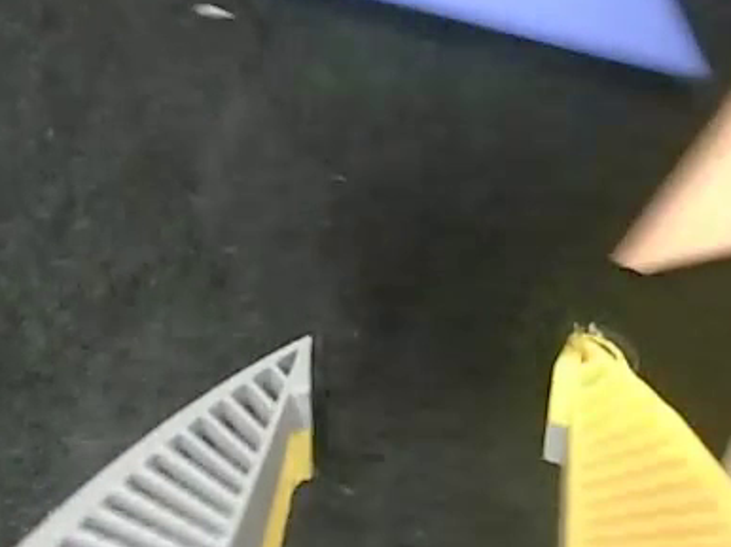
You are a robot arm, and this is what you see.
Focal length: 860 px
**Measure how far point (88, 222) and point (523, 517) are from each other.
[A] 0.7 inches
[B] 1.5 inches
[C] 3.3 inches
[D] 7.2 inches**
[C] 3.3 inches

**Where along the depth axis is point (444, 201), counting from the camera?
[A] 5.1 inches
[B] 2.4 inches**
[A] 5.1 inches

**Estimate depth: point (502, 192).
[A] 3.5 inches
[B] 2.4 inches
[C] 5.1 inches**
[C] 5.1 inches

**Judging from the image, how far is point (444, 201) from point (553, 275)?
[A] 0.8 inches
[B] 0.4 inches**
[A] 0.8 inches

**Camera-to-point (523, 517) range?
[A] 5.7 inches
[B] 1.4 inches
[C] 2.8 inches
[D] 11.7 inches**
[A] 5.7 inches

**please estimate depth for point (61, 108)
[A] 4.9 inches
[B] 7.6 inches**
[A] 4.9 inches

**Depth to point (338, 175), please.
[A] 5.1 inches
[B] 18.1 inches
[C] 9.6 inches
[D] 2.7 inches**
[A] 5.1 inches

